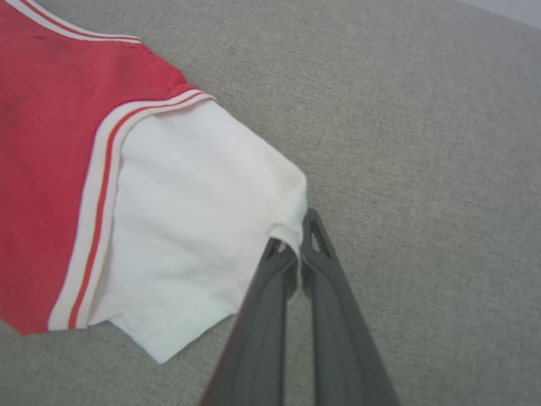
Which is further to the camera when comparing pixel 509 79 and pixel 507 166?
pixel 509 79

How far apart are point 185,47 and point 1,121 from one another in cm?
12.8

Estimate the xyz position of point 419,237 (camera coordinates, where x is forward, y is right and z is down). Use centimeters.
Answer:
(16.2, 9.1, 2.1)

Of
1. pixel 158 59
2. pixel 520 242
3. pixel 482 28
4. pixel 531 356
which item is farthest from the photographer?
pixel 482 28

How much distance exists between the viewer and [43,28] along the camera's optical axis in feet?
0.675

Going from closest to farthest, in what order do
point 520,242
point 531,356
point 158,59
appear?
1. point 531,356
2. point 520,242
3. point 158,59

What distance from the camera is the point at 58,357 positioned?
152 millimetres

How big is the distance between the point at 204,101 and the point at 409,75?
0.160 meters

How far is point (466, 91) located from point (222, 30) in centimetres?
20.3

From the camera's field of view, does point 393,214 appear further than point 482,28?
No

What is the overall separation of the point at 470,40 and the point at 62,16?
355 mm

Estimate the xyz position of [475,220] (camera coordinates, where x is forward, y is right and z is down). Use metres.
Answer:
(0.166, 0.132, 0.012)

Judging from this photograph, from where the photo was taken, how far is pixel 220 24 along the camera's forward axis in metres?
0.225

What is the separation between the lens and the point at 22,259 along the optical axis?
15.7 centimetres

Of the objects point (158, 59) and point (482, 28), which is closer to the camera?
point (158, 59)

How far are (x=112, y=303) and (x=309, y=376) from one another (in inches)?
4.37

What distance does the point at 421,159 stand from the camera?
0.180 m

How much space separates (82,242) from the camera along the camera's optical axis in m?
0.155

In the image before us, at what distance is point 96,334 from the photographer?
15.3cm

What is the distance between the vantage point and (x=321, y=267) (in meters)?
0.076

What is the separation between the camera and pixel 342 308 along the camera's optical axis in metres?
0.065

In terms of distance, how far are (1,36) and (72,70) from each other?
0.063 meters

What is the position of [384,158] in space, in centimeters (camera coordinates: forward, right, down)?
(18.0, 7.7, -3.0)
